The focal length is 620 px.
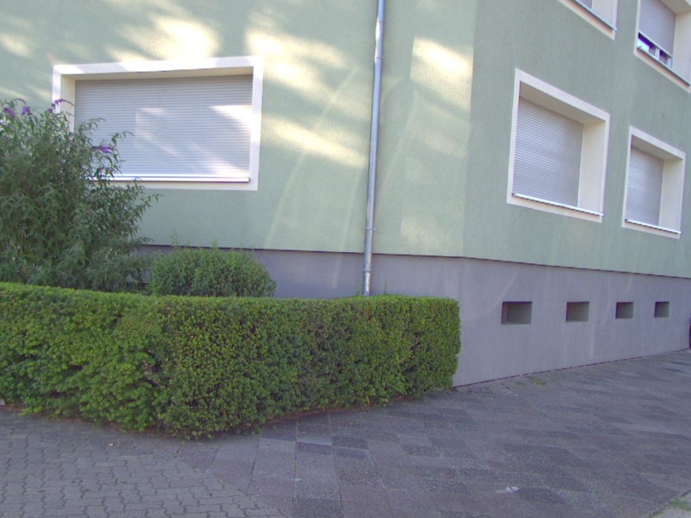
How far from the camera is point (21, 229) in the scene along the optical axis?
6.00 metres

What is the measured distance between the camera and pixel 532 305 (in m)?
9.53

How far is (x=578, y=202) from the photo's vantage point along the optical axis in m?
10.5

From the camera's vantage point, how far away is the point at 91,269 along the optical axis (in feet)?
18.8

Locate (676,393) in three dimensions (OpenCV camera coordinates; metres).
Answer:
(4.37, 1.76, 9.00)

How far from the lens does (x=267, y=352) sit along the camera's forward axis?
513 cm

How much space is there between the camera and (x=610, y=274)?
11484 millimetres

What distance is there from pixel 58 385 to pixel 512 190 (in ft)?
20.9

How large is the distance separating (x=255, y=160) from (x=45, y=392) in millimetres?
4341

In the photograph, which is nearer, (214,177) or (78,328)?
(78,328)

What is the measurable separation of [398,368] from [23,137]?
15.1 ft

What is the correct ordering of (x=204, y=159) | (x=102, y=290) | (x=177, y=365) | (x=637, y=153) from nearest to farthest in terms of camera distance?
(x=177, y=365) → (x=102, y=290) → (x=204, y=159) → (x=637, y=153)

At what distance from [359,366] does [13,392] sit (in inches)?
128

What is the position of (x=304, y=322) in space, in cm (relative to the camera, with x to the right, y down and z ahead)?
(-38, 55, 554)

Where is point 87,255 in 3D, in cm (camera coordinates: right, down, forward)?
(-262, -5, 599)

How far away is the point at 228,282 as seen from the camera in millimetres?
6296

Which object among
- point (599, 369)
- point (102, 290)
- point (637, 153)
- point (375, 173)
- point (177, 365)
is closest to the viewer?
point (177, 365)

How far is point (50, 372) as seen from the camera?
15.4 ft

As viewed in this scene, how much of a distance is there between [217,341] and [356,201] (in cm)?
376

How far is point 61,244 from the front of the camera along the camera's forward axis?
19.7 ft

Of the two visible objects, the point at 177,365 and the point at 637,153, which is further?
the point at 637,153

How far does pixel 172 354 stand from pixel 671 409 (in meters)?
6.20

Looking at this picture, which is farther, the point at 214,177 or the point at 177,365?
the point at 214,177
